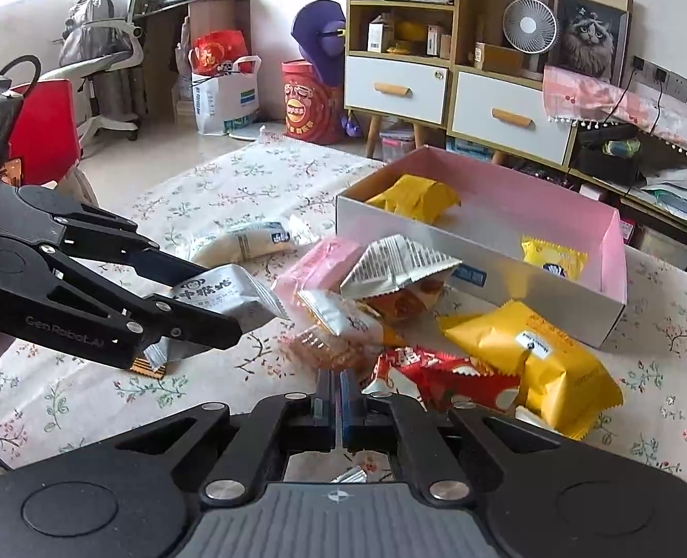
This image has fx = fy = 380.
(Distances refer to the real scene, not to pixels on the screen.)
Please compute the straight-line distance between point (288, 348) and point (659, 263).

438mm

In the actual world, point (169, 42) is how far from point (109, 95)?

465mm

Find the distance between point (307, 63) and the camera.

1329mm

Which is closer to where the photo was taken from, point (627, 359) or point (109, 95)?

point (627, 359)

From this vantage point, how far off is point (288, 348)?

236mm

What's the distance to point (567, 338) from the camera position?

197mm

